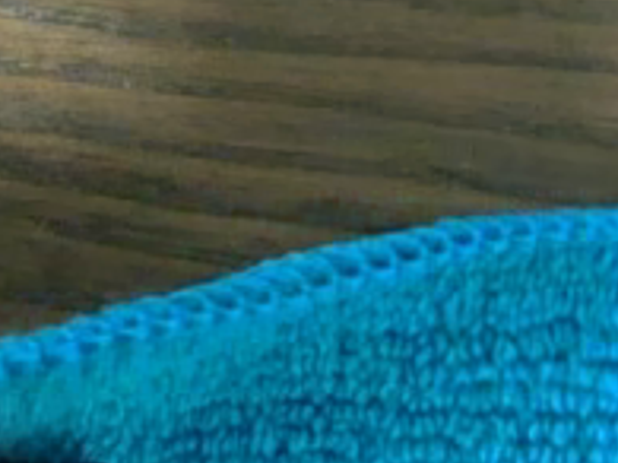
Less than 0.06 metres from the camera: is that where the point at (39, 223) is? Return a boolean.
false

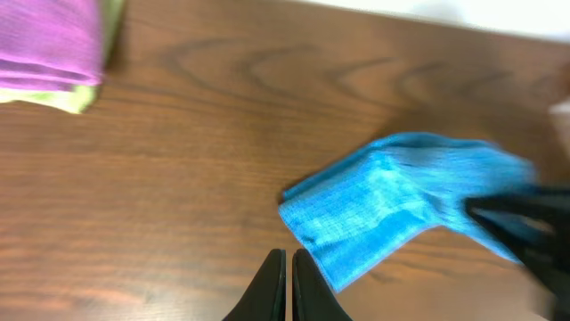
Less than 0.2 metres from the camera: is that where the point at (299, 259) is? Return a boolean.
true

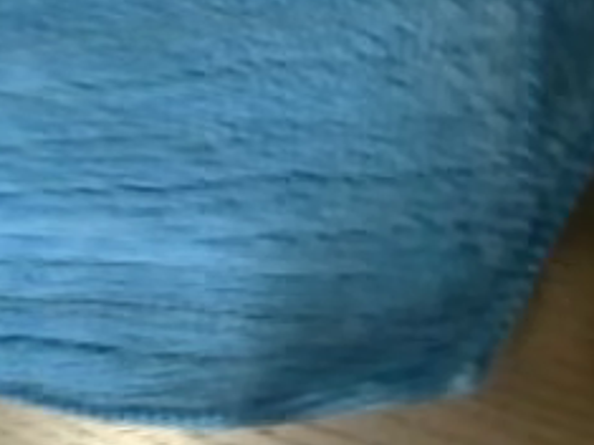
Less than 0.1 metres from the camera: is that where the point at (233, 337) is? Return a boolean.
false

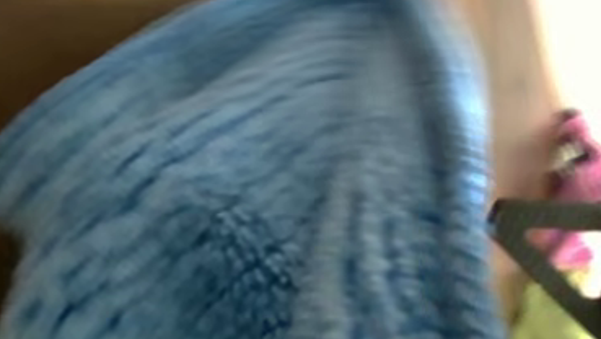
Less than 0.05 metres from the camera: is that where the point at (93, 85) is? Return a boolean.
false

